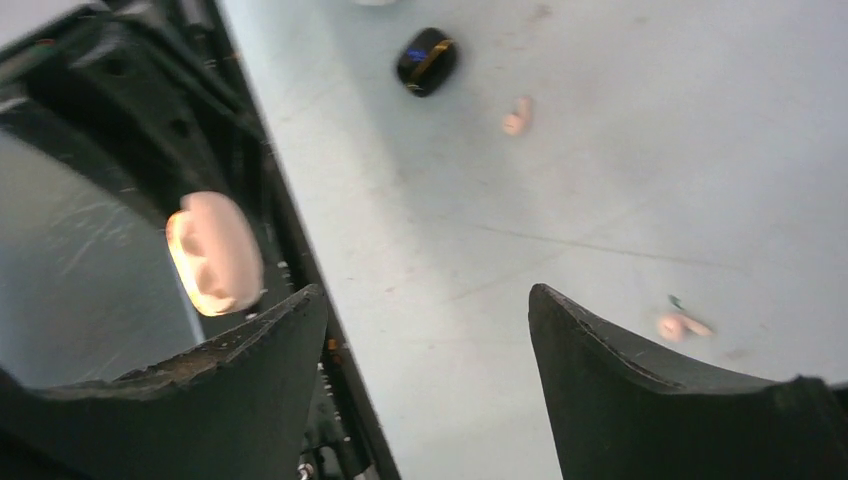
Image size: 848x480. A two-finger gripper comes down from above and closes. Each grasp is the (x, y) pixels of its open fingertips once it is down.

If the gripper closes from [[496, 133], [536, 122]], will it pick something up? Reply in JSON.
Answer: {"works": true}

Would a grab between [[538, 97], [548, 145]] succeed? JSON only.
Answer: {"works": false, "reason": "misses"}

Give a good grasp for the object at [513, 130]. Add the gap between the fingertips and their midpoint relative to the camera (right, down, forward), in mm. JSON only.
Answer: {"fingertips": [[494, 138], [540, 113]], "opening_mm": 39, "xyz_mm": [69, -89, 334]}

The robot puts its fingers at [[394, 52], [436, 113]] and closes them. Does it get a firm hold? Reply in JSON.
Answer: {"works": true}

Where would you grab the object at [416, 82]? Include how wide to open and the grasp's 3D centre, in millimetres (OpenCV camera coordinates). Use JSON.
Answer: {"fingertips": [[404, 114], [455, 18]], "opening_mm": 88, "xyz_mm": [1, -144, 359]}

